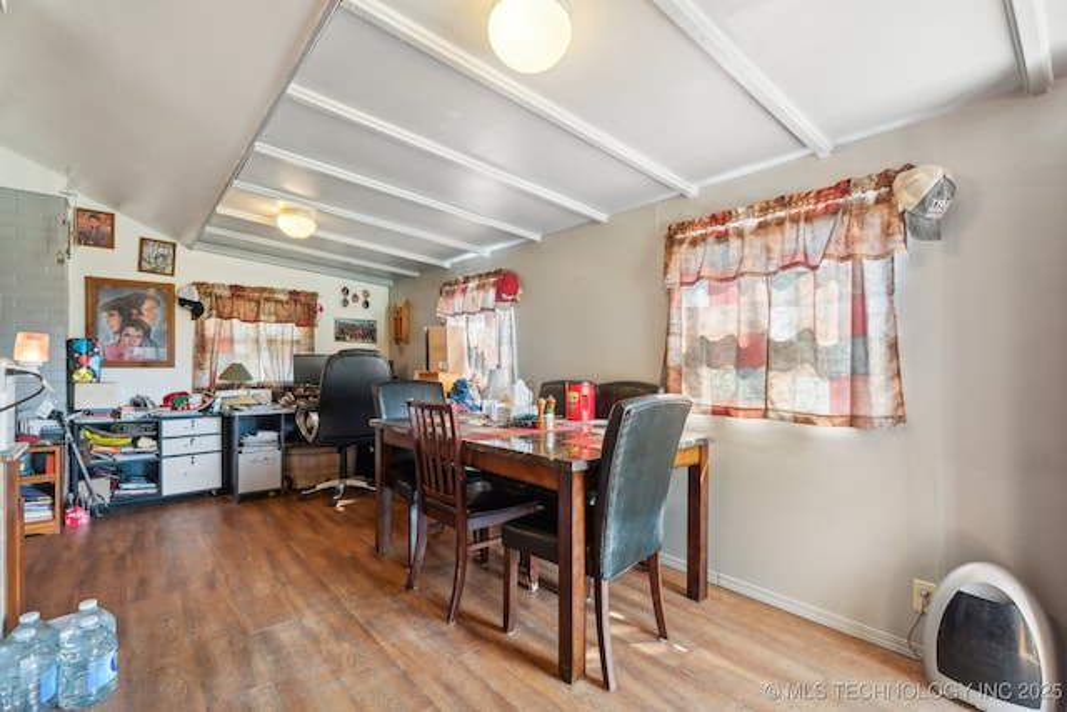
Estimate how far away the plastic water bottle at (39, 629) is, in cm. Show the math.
Edges: (13, 629), (58, 647)
True span ≈ 16.3 cm
Apparent span = √((58 - 13)² + (647 - 629)²) = 48 px
Focal length ≈ 480 px
Depth = focal length · true span / apparent span = 480 · 16.3 / 48 = 163.0 cm
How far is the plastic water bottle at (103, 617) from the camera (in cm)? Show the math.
Edges: (79, 603), (117, 623)
True span ≈ 15.6 cm
Apparent span = √((117 - 79)² + (623 - 603)²) = 43 px
Depth = focal length · true span / apparent span = 480 · 15.6 / 43 = 174.1 cm
